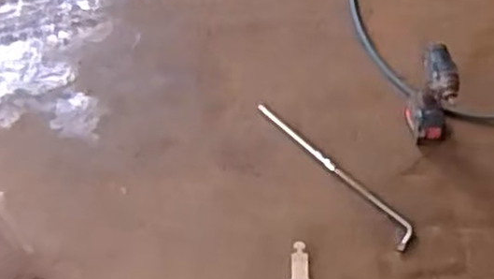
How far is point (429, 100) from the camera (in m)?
1.62
